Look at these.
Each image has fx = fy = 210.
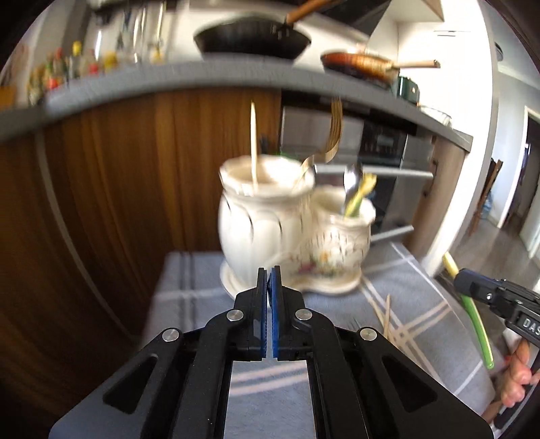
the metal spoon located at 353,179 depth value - 23.5cm.
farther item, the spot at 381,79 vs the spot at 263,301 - The spot at 381,79.
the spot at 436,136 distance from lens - 51.0cm.
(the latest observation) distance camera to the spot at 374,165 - 47.6cm.
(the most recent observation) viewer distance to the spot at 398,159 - 49.6cm.
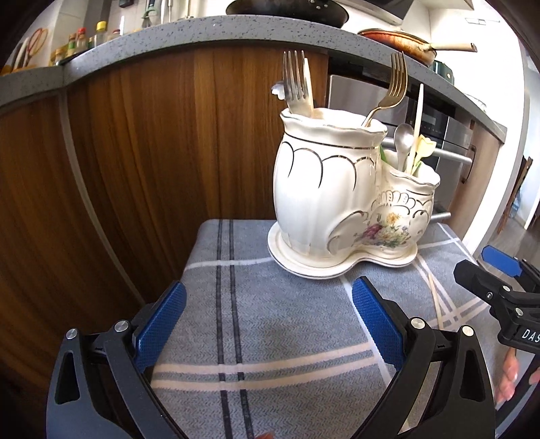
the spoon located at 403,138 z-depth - 19.0cm.
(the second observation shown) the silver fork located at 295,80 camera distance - 14.2cm.
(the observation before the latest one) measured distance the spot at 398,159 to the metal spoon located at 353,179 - 39.8cm.
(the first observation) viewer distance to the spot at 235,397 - 13.9cm.
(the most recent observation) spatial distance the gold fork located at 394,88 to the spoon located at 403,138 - 8.1cm.
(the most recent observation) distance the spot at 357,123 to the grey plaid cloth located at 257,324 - 19.7cm.
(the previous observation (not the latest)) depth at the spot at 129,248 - 36.2cm.
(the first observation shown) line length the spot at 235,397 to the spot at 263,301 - 13.5cm.
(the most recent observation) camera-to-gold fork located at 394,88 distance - 12.8cm.
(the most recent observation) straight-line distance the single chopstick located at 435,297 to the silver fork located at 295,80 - 27.0cm.
